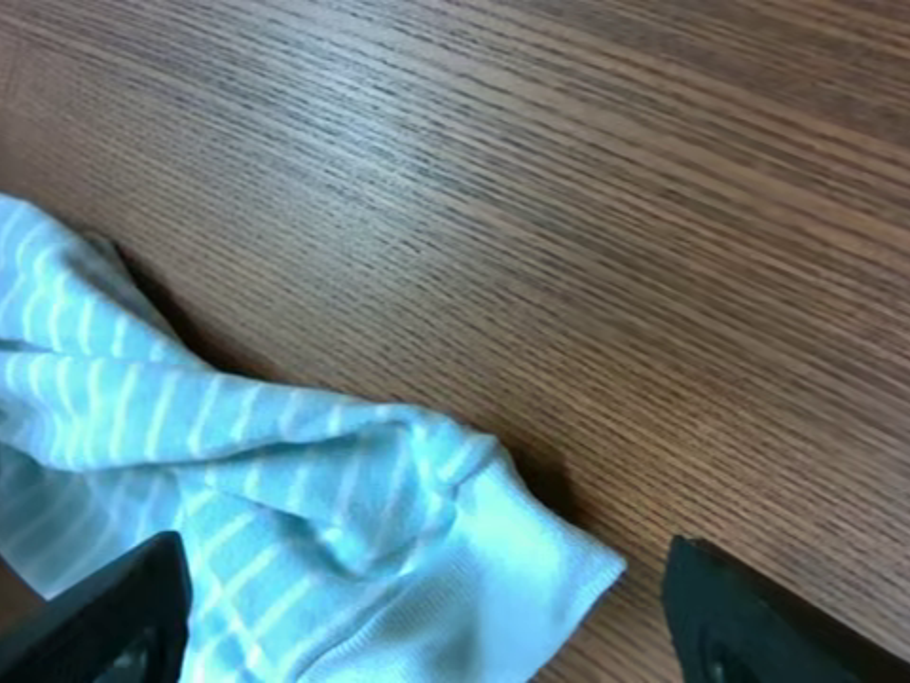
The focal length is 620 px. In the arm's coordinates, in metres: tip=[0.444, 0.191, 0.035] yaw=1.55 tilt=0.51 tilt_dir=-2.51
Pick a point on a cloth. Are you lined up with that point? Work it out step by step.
Cloth: pixel (385, 568)
Going straight down, the gripper lands at: (488, 511)
Error right in the image: about -0.023 m
Error up in the image: about -0.014 m
Image right, in the arm's axes = (cos(yaw), sin(yaw)) = (cos(1.55), sin(1.55)) = (0.021, 1.000)
Image up, in the arm's axes = (-sin(yaw), cos(yaw)) = (-1.000, 0.021)
Move = error right * image right + error up * image up = -0.023 * (0.021, 1.000) + (-0.014) * (-1.000, 0.021) = (0.014, -0.023) m
Goal = tip + move = (0.444, 0.191) + (0.014, -0.023) = (0.458, 0.168) m
Length of the move = sqrt(0.014^2 + (-0.023)^2) = 0.027 m
Lined up (within 0.02 m)? 0.027 >= 0.02, so no
